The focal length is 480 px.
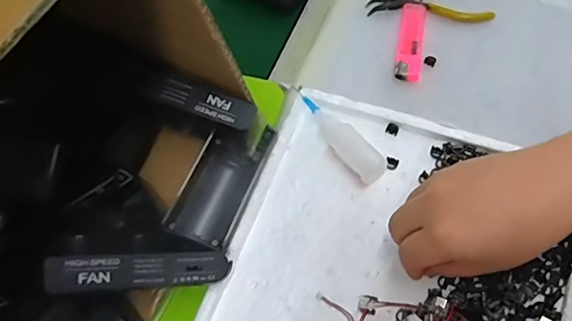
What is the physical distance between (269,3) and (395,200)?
0.788 feet

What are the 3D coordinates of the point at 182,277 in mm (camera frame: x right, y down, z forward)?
(-66, 79, 338)

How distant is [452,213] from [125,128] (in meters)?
0.237

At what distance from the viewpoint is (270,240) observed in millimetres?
373

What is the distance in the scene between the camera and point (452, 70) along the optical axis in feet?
1.363

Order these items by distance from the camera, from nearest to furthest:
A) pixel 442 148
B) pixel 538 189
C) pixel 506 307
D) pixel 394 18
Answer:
pixel 538 189, pixel 506 307, pixel 442 148, pixel 394 18

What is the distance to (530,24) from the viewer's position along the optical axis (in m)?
0.423

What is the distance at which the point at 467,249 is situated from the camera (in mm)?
260

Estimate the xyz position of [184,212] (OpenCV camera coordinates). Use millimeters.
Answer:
(-71, 39, 379)

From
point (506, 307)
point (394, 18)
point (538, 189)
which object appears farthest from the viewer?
point (394, 18)

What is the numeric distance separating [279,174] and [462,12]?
0.230 meters

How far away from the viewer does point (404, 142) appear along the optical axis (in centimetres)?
38.3

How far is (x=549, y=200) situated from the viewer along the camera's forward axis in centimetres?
25.5

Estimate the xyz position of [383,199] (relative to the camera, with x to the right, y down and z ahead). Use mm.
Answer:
(76, 30, 366)

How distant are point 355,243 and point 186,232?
0.404 ft

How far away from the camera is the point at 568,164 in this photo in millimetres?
262

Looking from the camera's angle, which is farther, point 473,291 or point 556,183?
point 473,291

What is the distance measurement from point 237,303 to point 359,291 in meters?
0.087

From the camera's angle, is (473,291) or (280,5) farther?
(280,5)

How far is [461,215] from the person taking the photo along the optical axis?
0.262 metres

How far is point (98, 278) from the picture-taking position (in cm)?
32.4

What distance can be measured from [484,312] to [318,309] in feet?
0.385

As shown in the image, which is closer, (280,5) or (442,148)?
(442,148)
